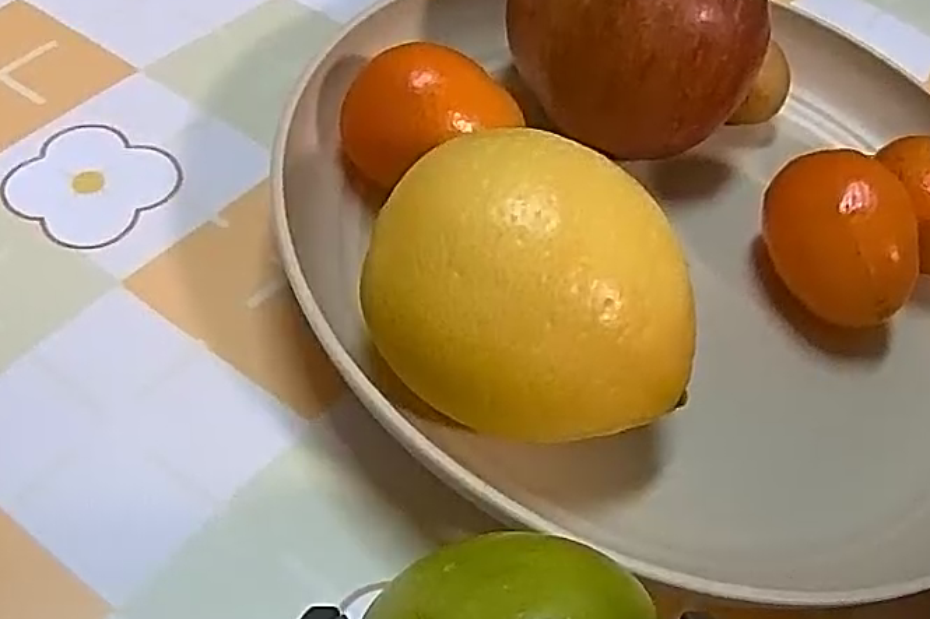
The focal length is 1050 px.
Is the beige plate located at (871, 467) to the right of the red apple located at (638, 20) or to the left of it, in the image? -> right
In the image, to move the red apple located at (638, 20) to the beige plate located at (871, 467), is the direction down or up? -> down
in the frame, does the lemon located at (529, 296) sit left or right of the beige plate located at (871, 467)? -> left
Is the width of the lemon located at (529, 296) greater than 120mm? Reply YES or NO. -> NO
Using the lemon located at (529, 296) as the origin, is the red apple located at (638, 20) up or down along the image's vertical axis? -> up
